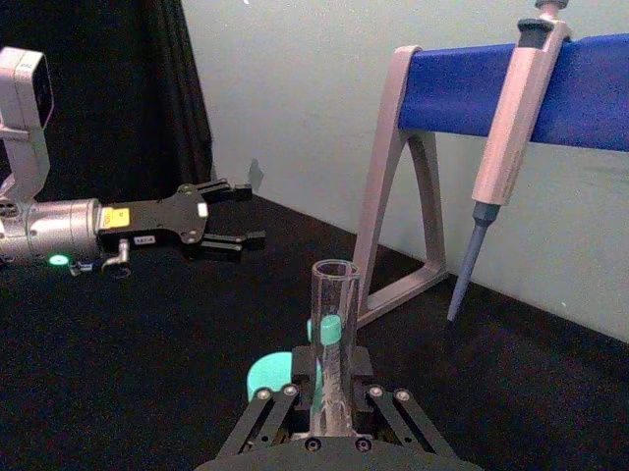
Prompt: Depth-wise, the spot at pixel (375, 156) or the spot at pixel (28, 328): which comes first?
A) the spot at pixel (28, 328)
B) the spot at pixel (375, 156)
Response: B) the spot at pixel (375, 156)

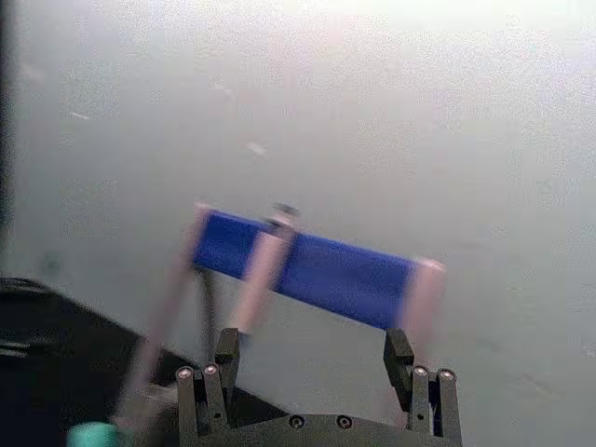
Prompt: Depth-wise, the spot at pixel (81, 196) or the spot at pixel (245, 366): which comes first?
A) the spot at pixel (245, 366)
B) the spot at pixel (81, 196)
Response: A) the spot at pixel (245, 366)

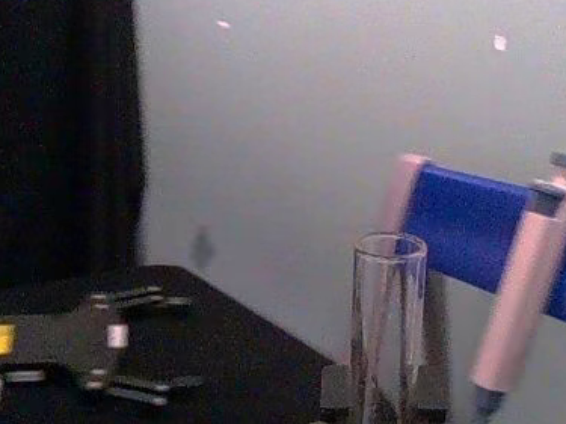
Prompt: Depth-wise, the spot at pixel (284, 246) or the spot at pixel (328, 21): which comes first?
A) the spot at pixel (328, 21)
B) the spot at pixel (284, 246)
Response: A) the spot at pixel (328, 21)

